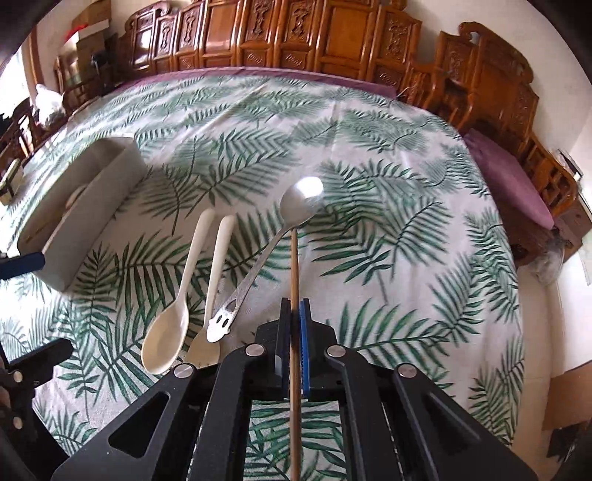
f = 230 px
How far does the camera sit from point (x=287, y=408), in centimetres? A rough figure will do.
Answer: 13 centimetres
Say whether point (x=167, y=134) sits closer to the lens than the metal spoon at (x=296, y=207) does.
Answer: no
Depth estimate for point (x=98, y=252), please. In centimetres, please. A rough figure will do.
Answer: 18 centimetres
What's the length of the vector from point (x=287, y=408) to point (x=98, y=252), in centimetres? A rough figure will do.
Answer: 24 centimetres
